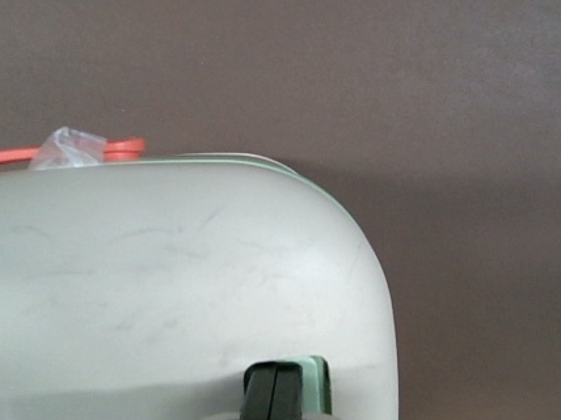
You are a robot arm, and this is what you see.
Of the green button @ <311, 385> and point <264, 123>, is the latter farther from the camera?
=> Yes.
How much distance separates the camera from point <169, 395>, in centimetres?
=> 15.3 cm.
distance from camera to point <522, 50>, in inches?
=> 11.9 in.
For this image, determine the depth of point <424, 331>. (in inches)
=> The camera is 13.0 in from point <424, 331>.
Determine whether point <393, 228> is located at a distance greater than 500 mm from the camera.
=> No.
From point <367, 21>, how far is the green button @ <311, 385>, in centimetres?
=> roughly 22.8 cm
